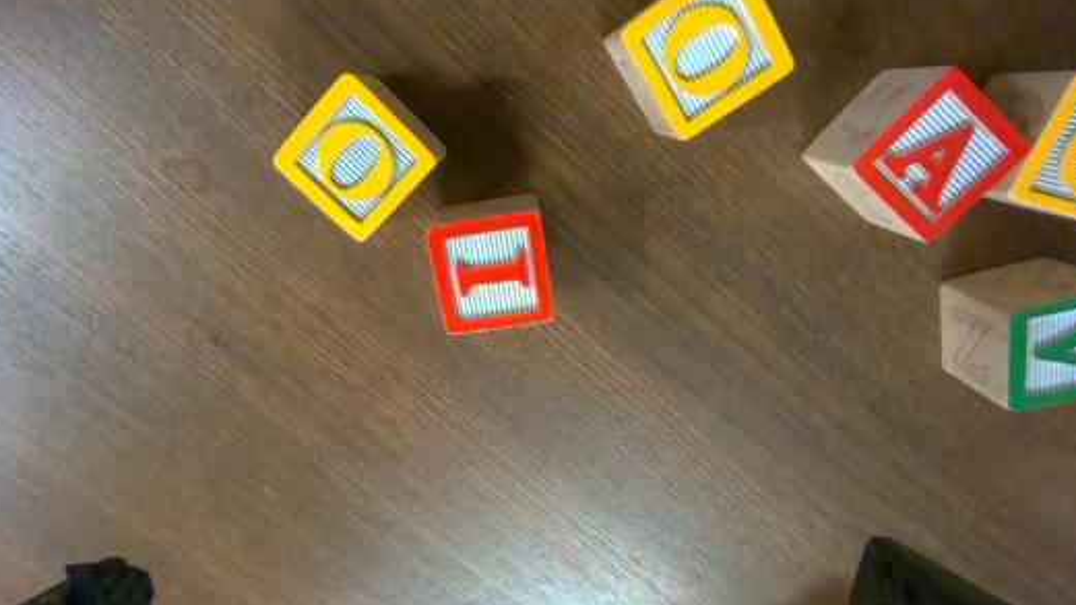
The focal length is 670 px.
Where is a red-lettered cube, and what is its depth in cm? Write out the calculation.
Pixel: (918, 149)
Edge pixels: (860, 93), (972, 206)
Size in pixels = sqrt((972 - 860)^2 + (206 - 93)^2) = 159 px
Physical size ≈ 4.1 cm
Depth = focal length * physical size / size in pixels = 670 * 4.1 / 159 = 17.3 cm
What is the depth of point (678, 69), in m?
0.15
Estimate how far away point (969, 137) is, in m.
0.16
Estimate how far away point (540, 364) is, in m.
0.22
